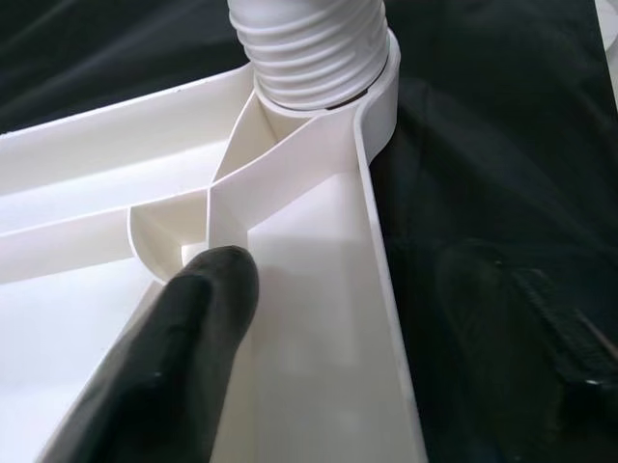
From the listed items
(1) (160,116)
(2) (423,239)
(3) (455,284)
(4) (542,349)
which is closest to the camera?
(4) (542,349)

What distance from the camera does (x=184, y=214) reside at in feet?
0.55

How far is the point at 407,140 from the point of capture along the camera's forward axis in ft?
0.61

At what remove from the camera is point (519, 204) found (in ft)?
0.51

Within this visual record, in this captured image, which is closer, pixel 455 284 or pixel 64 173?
pixel 455 284

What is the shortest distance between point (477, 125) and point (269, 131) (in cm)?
9.5

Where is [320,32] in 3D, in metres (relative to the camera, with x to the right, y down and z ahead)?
(0.002, -0.065, 0.128)

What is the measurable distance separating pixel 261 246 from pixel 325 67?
79mm

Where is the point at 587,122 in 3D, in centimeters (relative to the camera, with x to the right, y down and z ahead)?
(11.6, -4.6, 16.5)

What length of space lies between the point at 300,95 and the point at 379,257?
0.07 m

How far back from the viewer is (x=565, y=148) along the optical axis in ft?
0.53

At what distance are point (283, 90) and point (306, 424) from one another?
0.12m

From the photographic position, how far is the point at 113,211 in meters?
0.17

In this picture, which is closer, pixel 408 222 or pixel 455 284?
pixel 455 284

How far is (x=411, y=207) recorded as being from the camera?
0.17 metres

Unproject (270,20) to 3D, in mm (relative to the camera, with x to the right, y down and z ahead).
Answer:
(-13, -67, 125)

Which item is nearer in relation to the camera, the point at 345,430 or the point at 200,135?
the point at 345,430

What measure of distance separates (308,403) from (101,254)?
0.12 m

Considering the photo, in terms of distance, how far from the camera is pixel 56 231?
0.17m

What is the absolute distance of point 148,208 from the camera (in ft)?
0.54

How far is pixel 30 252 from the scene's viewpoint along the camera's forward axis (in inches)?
7.26

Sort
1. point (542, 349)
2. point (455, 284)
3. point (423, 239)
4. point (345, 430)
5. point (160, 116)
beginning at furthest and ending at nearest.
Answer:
point (160, 116)
point (423, 239)
point (345, 430)
point (455, 284)
point (542, 349)

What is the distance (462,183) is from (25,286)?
21.7cm
